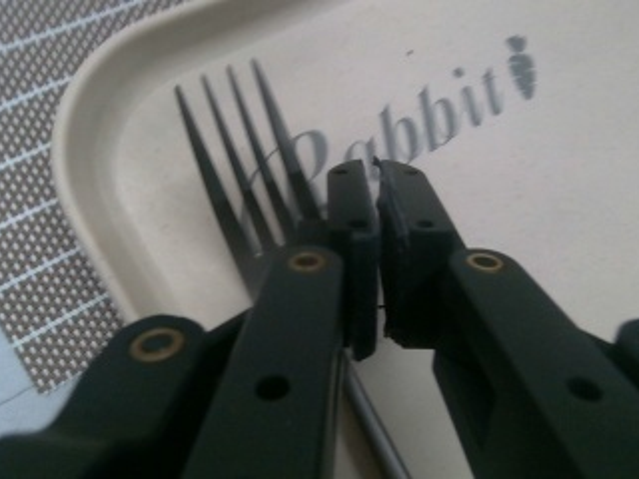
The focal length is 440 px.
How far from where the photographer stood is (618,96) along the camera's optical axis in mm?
131

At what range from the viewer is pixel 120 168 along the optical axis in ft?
0.343

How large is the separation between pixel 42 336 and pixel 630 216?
0.160 metres

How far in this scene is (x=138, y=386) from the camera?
55 millimetres

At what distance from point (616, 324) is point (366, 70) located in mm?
101

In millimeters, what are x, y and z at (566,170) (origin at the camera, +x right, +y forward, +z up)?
(73, 124, 20)

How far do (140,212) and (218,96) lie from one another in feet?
0.114

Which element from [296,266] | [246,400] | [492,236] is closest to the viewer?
[246,400]

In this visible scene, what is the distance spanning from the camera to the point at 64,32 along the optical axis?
0.362ft

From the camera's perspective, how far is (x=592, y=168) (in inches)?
4.94

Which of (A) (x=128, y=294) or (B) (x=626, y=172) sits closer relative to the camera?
(A) (x=128, y=294)

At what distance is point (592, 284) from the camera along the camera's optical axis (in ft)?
0.394

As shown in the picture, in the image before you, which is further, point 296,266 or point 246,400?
point 296,266

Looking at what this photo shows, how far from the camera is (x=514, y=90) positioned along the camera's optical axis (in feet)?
0.410

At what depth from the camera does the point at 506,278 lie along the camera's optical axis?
7.1 centimetres

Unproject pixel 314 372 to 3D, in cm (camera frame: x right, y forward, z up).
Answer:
(-0.1, 5.4, -1.7)

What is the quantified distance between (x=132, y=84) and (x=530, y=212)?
0.109 m
